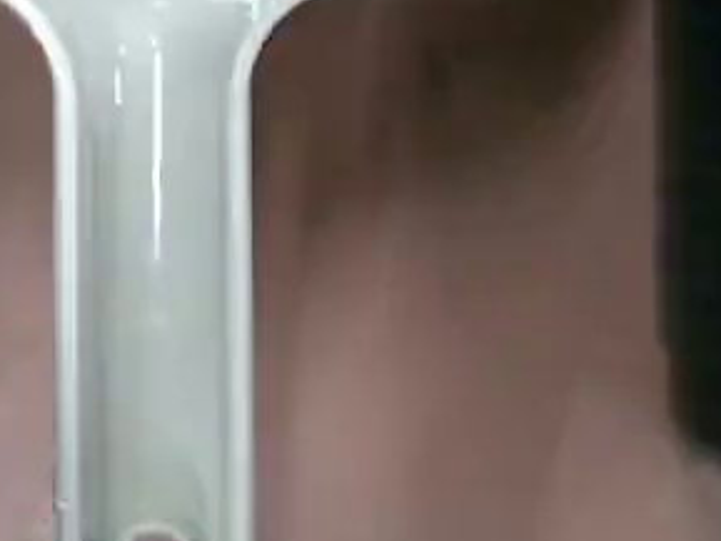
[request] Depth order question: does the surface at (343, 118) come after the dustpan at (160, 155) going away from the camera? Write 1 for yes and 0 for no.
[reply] 1
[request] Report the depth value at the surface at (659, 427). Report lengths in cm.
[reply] It's 27.3 centimetres away.
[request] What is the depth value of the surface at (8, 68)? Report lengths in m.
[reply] Looks like 0.231 metres.
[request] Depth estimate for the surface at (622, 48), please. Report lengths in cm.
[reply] Approximately 25.6 centimetres.
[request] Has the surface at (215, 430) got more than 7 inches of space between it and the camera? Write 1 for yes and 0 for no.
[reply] 0
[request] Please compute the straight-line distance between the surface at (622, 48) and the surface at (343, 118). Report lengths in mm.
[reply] Best guess: 72 millimetres.
